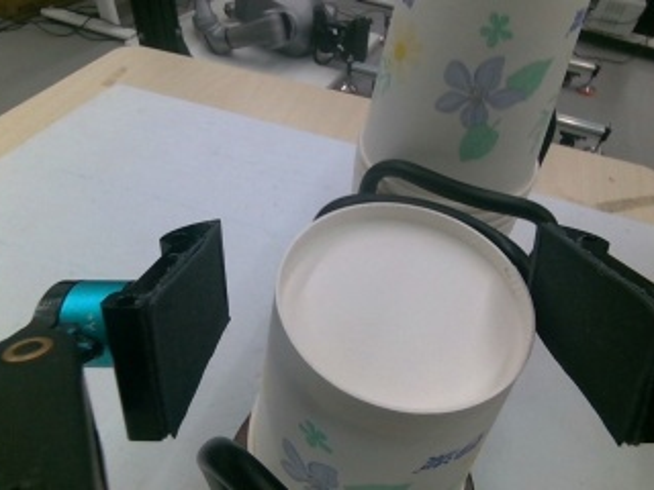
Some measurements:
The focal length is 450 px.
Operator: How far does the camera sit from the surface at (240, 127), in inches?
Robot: 15.1 in
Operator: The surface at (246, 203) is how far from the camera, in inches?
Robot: 12.5 in
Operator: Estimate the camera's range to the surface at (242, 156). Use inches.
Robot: 14.0 in
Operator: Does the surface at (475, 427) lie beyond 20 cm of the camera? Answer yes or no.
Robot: no
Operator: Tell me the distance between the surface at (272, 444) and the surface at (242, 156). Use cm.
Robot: 29.2 cm
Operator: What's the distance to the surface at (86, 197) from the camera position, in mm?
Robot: 312 mm
